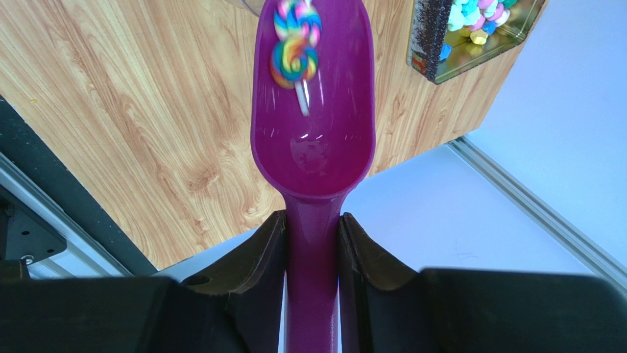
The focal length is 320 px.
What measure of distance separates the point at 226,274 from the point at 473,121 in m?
0.720

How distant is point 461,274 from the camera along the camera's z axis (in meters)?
0.033

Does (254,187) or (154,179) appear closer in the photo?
(154,179)

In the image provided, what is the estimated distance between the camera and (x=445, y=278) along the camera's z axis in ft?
0.107

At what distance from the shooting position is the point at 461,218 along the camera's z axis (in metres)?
0.640

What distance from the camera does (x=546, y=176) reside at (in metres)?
0.613

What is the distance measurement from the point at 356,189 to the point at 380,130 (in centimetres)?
19.8

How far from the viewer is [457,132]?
0.671 meters

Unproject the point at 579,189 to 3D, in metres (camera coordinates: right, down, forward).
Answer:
(0.491, 0.026, 0.568)

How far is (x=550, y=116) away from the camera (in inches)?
22.22

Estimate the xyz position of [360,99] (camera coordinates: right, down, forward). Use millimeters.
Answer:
(21, -32, 133)

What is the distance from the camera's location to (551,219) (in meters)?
0.613

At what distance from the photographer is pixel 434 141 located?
64.9cm

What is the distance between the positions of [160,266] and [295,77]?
1.520ft

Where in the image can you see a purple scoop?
(313, 125)

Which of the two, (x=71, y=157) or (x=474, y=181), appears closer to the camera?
(x=71, y=157)

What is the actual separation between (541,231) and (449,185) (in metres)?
0.189

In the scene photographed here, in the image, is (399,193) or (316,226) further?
(399,193)
